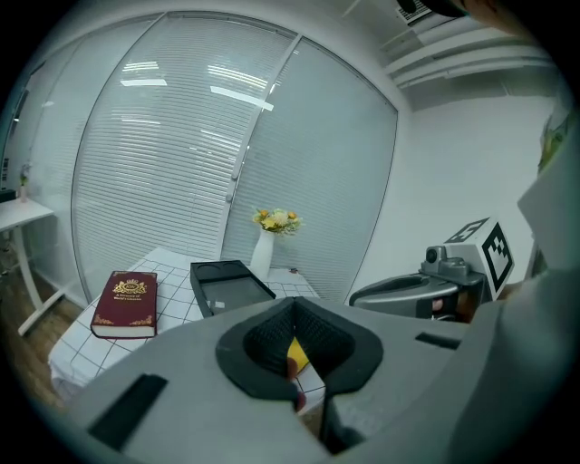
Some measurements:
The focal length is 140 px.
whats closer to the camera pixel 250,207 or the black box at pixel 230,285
The black box at pixel 230,285
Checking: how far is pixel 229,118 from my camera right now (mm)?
About 532 millimeters
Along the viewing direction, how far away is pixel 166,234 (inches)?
About 21.8 inches
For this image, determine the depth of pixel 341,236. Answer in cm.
About 94.0 centimeters
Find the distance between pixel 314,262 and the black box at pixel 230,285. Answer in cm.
About 61.9 centimeters
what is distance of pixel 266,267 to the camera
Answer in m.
About 0.617 meters
